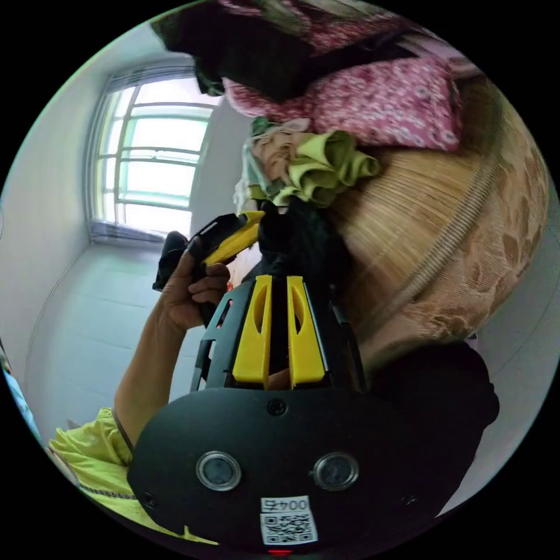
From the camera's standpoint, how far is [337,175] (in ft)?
0.61

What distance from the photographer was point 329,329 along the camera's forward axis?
78 mm

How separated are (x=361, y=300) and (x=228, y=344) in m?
0.14

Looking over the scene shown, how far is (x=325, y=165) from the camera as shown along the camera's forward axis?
183 millimetres

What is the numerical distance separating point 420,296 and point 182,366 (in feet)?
6.27

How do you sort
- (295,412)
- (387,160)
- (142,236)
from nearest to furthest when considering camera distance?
1. (295,412)
2. (387,160)
3. (142,236)

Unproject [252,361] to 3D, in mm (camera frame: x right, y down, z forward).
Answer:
(-12, 34, 65)

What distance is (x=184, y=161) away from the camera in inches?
64.95

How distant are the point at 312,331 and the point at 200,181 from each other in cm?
235.9

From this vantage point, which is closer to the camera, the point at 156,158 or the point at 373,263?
the point at 373,263

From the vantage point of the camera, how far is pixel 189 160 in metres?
1.66

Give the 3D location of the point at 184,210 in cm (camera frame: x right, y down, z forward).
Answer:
(-144.6, -111.9, 210.2)

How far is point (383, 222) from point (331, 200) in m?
0.10

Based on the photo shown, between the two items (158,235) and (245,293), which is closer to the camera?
(245,293)

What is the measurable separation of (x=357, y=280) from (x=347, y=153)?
17.4cm

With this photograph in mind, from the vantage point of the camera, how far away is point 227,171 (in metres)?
1.71

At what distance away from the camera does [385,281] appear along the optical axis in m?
0.13

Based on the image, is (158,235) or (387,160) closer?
(387,160)

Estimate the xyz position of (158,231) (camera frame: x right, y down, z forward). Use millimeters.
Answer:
(-1877, -801, 2047)

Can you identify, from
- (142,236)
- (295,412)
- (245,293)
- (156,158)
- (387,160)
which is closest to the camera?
(295,412)

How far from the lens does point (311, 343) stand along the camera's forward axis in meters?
0.07

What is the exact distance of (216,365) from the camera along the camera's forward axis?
0.06 metres

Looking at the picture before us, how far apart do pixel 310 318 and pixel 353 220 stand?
16.3 cm
